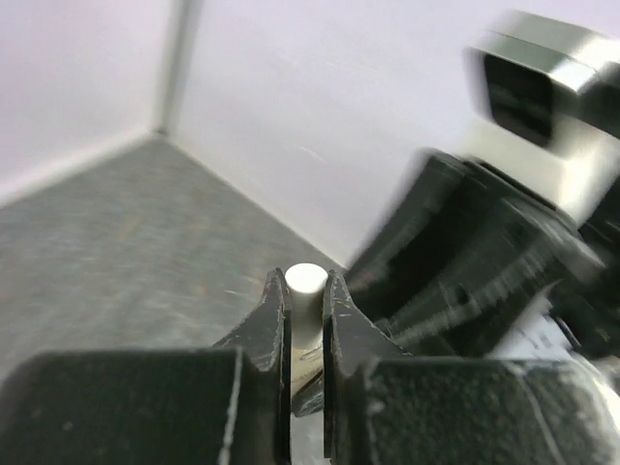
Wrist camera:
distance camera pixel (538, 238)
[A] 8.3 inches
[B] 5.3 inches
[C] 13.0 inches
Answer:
B
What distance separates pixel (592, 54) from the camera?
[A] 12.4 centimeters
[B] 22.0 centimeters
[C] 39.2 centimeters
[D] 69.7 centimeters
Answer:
A
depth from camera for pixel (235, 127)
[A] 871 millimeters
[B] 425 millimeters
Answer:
A
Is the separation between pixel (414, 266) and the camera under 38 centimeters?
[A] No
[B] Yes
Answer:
B
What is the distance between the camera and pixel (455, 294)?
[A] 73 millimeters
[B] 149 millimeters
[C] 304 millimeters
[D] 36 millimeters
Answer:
B
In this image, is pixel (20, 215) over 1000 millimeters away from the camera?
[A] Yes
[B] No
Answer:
B
